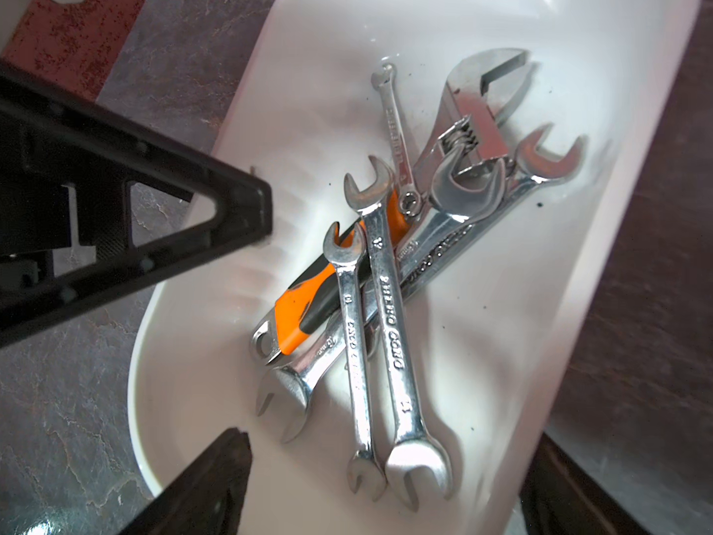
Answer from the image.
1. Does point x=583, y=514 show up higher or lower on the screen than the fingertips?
Lower.
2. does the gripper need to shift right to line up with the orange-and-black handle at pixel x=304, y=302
No.
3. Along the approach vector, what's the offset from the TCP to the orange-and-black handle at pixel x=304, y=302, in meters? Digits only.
0.086
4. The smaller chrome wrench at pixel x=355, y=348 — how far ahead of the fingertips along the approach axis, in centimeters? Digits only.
6.2
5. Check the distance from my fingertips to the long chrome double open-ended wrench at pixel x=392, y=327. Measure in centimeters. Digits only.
6.3
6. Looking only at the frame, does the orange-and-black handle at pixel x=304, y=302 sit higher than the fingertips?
Yes.
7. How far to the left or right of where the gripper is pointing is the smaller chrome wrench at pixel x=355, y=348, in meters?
0.011 to the left
